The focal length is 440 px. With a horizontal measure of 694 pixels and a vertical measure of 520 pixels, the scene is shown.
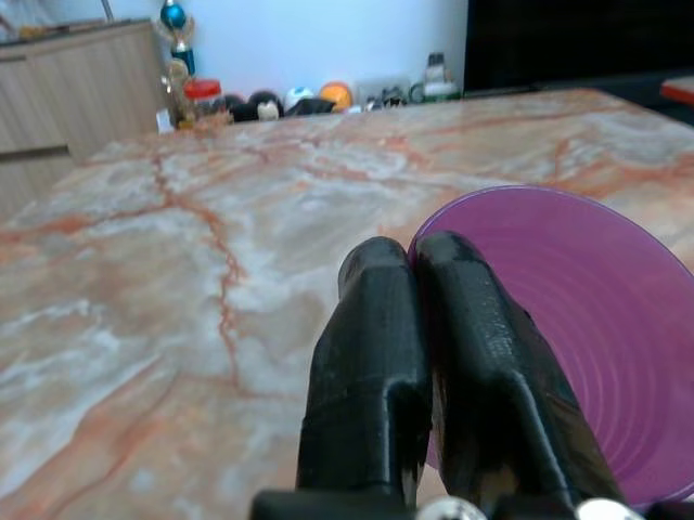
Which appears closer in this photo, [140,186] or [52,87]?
[140,186]

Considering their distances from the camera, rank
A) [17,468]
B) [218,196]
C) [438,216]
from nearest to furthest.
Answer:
[438,216]
[17,468]
[218,196]

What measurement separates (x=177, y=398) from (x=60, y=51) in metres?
0.832

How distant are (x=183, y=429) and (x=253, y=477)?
0.055m

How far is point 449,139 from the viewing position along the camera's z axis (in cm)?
62.2

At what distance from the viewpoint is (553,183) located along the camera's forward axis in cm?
46.6

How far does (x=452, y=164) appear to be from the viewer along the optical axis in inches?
21.25

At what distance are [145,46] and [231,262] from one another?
3.364 ft

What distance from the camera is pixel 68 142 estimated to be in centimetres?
81.3

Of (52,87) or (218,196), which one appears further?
(52,87)

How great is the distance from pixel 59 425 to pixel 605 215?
11.74 inches

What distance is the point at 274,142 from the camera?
2.283ft

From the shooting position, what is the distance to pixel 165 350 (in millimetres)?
302

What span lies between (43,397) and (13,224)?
33.6 cm

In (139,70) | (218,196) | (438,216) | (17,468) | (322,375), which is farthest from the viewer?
(139,70)

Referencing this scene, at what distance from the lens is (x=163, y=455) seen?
233 mm

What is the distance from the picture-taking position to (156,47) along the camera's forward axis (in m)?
1.203

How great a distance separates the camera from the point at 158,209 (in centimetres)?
50.8

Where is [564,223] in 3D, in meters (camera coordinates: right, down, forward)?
(0.058, -0.009, 0.117)

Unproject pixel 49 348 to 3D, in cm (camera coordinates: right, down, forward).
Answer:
(-21.7, 6.6, 31.6)

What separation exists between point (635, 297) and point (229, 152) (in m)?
0.641

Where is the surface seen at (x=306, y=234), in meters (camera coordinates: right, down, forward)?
(-0.040, -0.022, 0.422)

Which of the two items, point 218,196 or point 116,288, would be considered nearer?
point 116,288
